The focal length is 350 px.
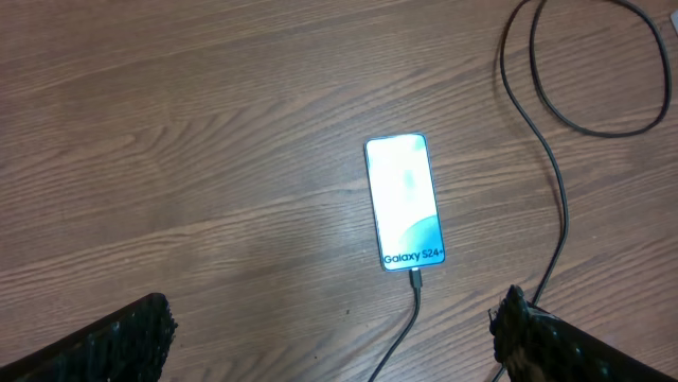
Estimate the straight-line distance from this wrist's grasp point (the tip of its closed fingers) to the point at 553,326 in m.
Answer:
0.05

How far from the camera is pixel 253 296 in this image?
1.287ft

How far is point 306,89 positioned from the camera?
0.43 metres

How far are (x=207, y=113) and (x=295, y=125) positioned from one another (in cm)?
10.8

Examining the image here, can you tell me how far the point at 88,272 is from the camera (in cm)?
38.6

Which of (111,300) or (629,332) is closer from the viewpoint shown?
(111,300)

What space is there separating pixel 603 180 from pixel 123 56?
0.62 metres

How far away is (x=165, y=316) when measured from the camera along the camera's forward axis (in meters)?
0.09

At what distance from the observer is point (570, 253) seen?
0.42m

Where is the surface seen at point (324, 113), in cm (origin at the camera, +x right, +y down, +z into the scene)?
(-1.9, -9.7, 42.5)

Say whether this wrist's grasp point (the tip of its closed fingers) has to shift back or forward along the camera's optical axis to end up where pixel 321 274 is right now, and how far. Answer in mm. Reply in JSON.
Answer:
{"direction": "forward", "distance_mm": 304}

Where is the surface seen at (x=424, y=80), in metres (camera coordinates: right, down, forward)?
(0.107, -0.142, 0.438)

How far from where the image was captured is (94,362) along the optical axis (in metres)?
0.07

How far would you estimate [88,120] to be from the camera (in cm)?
40.8

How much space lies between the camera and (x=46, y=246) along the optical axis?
38.7 cm

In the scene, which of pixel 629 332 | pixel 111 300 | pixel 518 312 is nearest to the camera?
pixel 518 312

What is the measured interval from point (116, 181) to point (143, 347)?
38.6 cm

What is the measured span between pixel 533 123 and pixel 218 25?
411 mm

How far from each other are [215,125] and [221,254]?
0.15m

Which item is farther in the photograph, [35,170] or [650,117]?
[650,117]

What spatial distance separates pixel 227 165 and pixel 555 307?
1.408ft

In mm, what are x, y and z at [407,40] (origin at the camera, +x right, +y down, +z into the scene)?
(87, -195, 444)

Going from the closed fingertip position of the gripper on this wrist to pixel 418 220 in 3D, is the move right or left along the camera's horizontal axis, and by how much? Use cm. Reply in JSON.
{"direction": "right", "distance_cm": 9.4}

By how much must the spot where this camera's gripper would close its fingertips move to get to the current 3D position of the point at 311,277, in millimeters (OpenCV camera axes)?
(-32, 65, 303)

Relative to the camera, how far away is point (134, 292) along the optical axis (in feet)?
1.26

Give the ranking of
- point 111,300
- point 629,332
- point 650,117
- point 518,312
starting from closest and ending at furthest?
point 518,312
point 111,300
point 629,332
point 650,117
